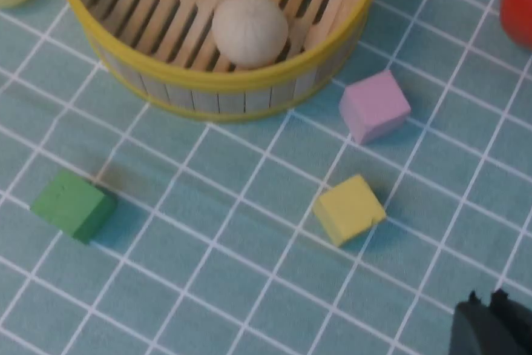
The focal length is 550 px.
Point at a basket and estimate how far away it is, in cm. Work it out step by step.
Pixel: (146, 19)
Edges: (95, 51), (350, 51)
Span in the image = 350 - 95 = 255 px
True span ≈ 18.1 cm
Depth = focal length × true span / span in the image = 550 × 18.1 / 255 = 39.0 cm
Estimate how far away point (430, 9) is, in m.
0.444
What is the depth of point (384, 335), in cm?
37.8
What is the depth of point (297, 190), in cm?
40.1
